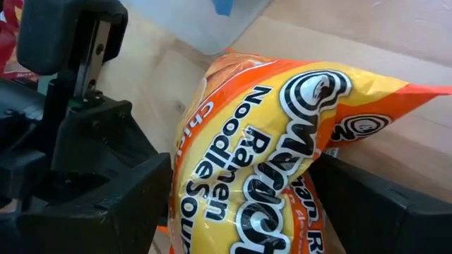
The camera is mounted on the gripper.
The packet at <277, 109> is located 44 millimeters from the end effector's fingertips.
